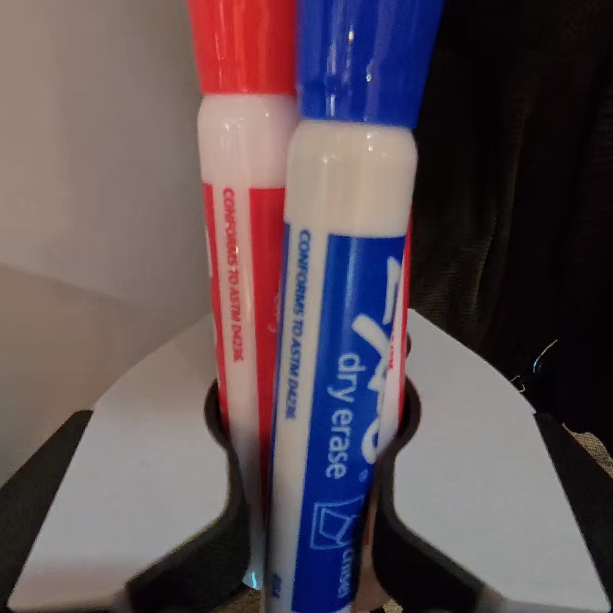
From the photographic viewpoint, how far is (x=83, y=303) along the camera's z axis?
158mm

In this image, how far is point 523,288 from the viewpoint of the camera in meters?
0.281

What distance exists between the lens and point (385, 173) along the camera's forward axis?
6.4 cm

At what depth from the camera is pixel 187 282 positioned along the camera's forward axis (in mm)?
166

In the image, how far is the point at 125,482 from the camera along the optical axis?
76 mm

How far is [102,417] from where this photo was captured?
9.0 centimetres

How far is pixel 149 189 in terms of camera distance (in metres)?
0.152

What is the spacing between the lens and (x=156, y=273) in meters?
0.162

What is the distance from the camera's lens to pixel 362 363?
72 millimetres
